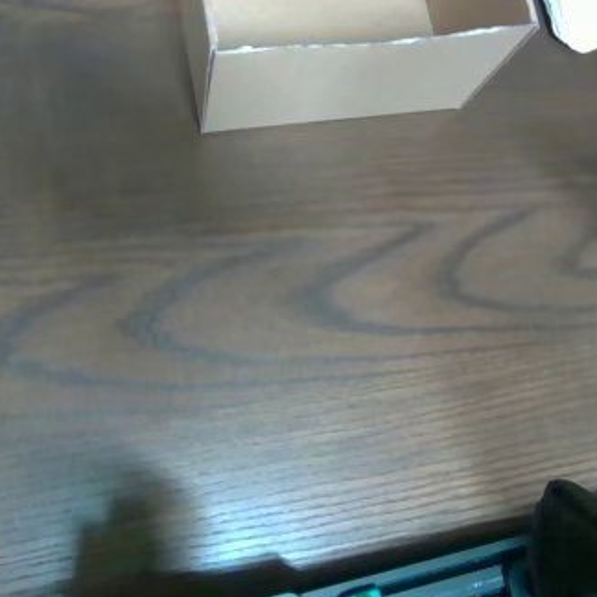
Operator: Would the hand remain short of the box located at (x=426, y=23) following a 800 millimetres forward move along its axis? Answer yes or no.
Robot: no
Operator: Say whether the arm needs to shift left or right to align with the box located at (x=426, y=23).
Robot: right
